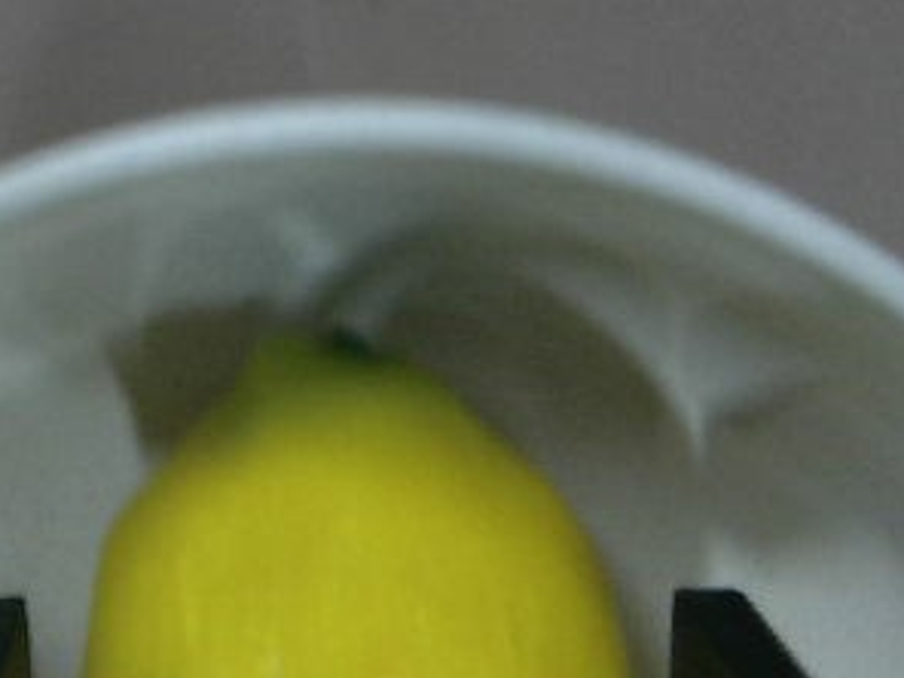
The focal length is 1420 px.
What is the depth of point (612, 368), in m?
0.18
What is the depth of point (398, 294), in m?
0.18
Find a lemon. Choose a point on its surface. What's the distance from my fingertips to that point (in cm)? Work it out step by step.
Where the fingertips would meet: at (345, 655), depth ≈ 16.0 cm
Lemon: at (343, 606), depth ≈ 13.3 cm
Forward = object depth - fingertip depth = 13.3 - 16.0 = -2.7 cm
Right of the fingertips ≈ -0.2 cm
Down from the fingertips ≈ -1.4 cm
Straight-line distance = √(forward² + right² + down²) = √((-2.7)² + (-0.2)² + (-1.4)²) = 3.0 cm
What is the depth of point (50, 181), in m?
0.15
